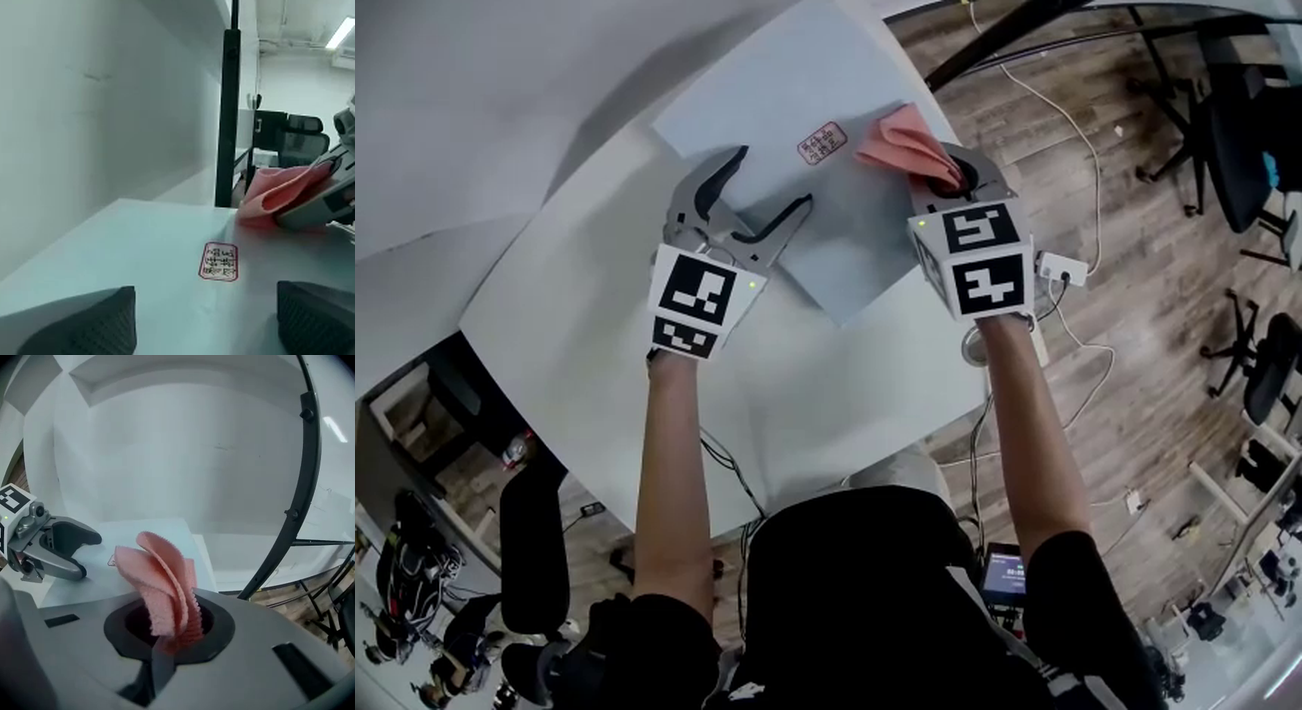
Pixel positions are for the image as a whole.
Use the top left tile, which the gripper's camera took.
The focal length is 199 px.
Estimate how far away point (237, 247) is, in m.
0.140
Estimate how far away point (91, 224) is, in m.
0.153
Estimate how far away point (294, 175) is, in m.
0.180
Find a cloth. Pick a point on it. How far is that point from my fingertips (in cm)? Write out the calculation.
Where the fingertips would meet: at (221, 285), depth ≈ 11.0 cm
Cloth: at (273, 190), depth ≈ 18.0 cm
Ahead = object depth - fingertip depth = 18.0 - 11.0 = 7.0 cm
Right of the fingertips ≈ 5.3 cm
Down from the fingertips ≈ -5.5 cm
Distance = √(ahead² + right² + down²) = √(7.0² + 5.3² + (-5.5)²) = 10.4 cm
